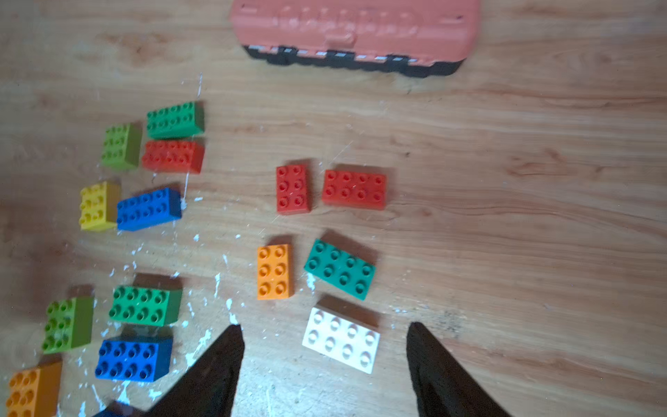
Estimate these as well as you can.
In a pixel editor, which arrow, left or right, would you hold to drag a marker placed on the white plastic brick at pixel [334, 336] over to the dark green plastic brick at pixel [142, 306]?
left

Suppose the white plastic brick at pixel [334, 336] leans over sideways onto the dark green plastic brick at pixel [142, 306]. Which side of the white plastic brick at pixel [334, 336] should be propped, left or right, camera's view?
left

